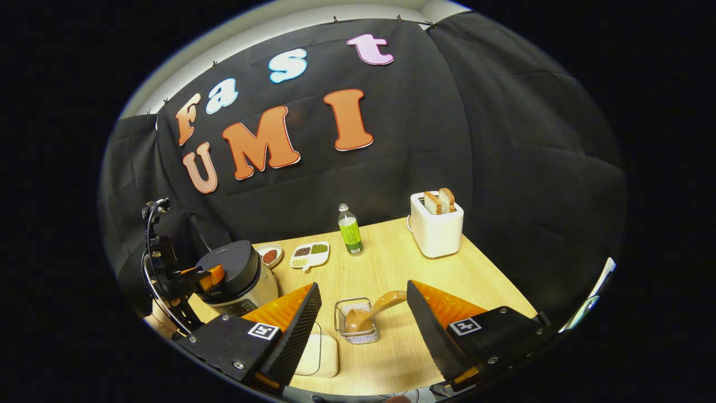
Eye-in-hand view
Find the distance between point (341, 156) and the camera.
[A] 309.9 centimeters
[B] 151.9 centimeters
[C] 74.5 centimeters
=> C
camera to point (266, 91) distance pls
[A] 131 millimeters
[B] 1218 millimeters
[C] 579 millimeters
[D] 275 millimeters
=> C
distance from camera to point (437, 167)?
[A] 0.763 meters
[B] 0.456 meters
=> A
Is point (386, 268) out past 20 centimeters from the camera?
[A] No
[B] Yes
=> B
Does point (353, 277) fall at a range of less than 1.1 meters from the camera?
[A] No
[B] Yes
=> B
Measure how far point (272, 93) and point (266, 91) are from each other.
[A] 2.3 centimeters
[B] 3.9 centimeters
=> B
